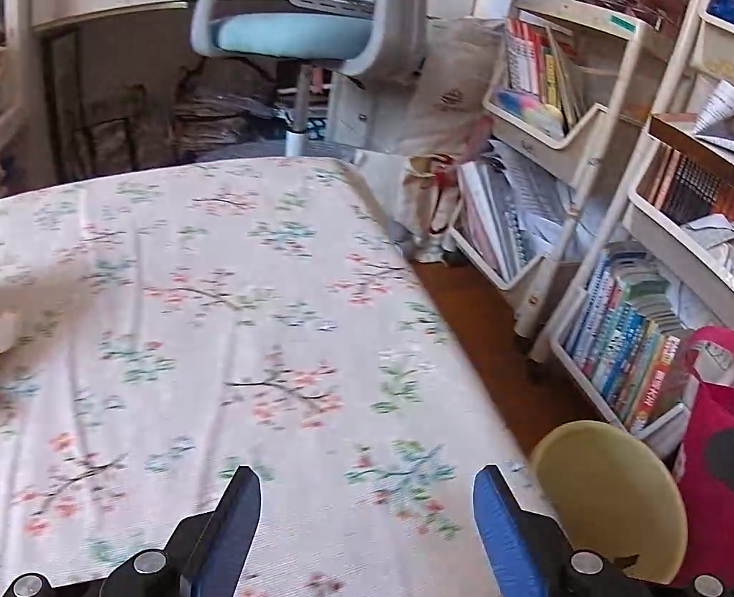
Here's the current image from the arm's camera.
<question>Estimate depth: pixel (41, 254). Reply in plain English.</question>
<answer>I'd estimate 27.1 cm.</answer>
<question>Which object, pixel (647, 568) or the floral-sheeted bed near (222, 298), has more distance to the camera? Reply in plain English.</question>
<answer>That would be pixel (647, 568).</answer>
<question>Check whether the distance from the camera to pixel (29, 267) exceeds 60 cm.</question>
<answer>nope</answer>
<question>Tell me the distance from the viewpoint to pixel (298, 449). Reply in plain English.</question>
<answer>I'd say 18.6 cm.</answer>
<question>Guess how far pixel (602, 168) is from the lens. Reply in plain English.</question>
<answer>I'd estimate 66.8 cm.</answer>
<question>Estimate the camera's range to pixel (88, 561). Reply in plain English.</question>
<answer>Somewhere near 12.7 cm.</answer>
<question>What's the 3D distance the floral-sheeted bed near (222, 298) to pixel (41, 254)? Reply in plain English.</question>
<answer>Around 16.4 cm.</answer>
